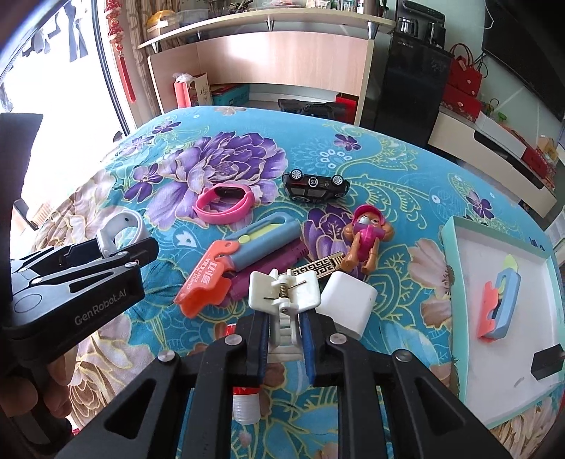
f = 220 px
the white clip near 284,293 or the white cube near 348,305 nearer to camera The white clip
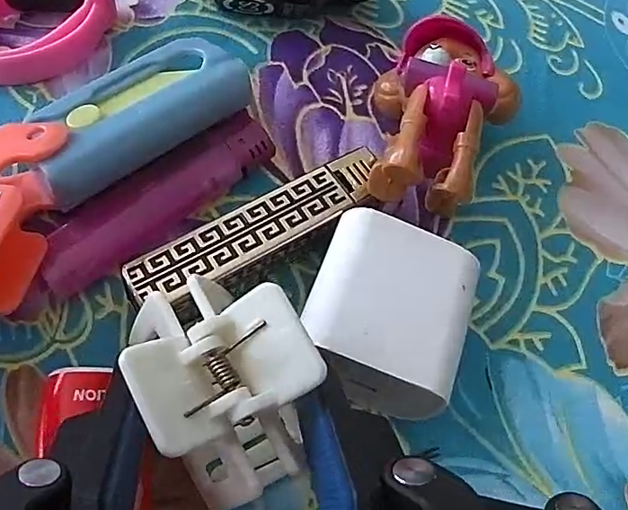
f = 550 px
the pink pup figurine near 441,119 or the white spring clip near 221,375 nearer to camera The white spring clip
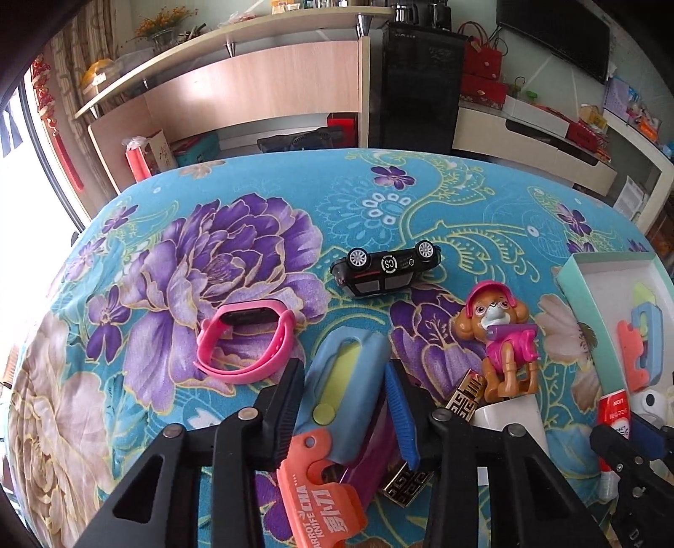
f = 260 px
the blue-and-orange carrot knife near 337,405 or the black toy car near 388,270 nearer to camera The blue-and-orange carrot knife
